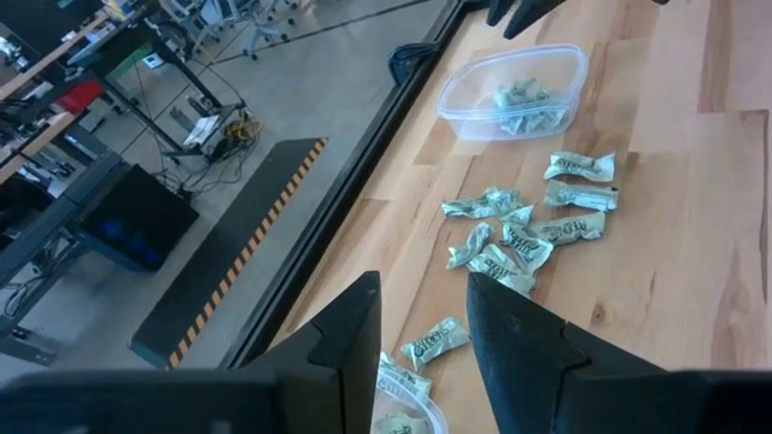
left or right: which way must the green packet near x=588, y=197 shift to be centred horizontally in the frame? Answer: Left
Moving forward 60 cm, would the gripper's fingertips stop short of the squarish container near x=553, y=64? Answer: No
Considering only horizontal position, should the squarish container near x=553, y=64 be moved right or left to be centred in the frame? Answer: Left
If the robot picked up the squarish container near x=553, y=64 and carried it over to the green packet, would it move up or down in the image? Answer: Down
